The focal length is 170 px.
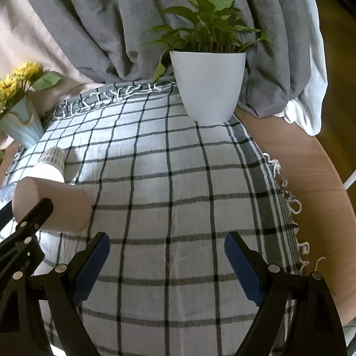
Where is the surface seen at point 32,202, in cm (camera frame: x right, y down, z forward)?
(-15.2, 2.3, 12.6)

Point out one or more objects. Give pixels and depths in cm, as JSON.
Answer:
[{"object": "pink cup", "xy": [56, 204], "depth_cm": 15.8}]

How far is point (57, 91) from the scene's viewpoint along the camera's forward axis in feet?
1.312

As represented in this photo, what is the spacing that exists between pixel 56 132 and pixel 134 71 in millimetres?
294

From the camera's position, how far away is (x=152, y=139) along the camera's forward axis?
12.25 inches

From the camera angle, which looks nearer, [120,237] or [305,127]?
[120,237]

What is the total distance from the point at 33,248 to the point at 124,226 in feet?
0.467

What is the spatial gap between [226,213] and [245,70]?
0.344 m

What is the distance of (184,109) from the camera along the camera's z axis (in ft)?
1.216

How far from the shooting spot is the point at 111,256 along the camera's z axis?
19.0 centimetres

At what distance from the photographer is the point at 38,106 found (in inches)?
15.50

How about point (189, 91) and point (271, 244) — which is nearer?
point (271, 244)

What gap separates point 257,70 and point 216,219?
0.335 m

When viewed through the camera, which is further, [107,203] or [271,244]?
[107,203]

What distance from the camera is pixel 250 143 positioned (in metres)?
0.274

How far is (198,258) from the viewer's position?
18.2 cm

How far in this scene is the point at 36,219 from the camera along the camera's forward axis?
4.11 inches

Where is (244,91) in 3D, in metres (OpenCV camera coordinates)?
(0.168, -0.214, 0.356)
